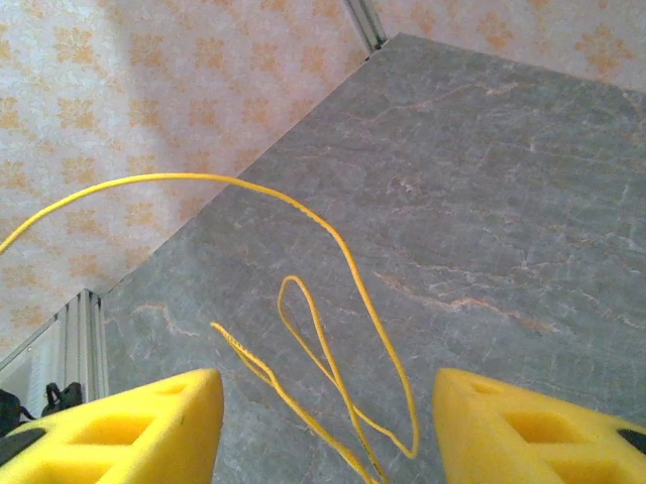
Guess how far the spot at pixel (150, 304) is from the lens. (in mm) Reply in plain English. -> Maybe 610 mm.
Camera distance of the spot at pixel (223, 146)? (in mm) Reply in plain English. -> 729 mm.
Where along the depth axis is the spot at pixel (319, 72), counting from the camera? (in mm) Reply in plain English. -> Looks like 740 mm.
camera to the spot at pixel (155, 84) distance pls
(in mm) Reply in plain English. -> Somewhere near 624 mm.
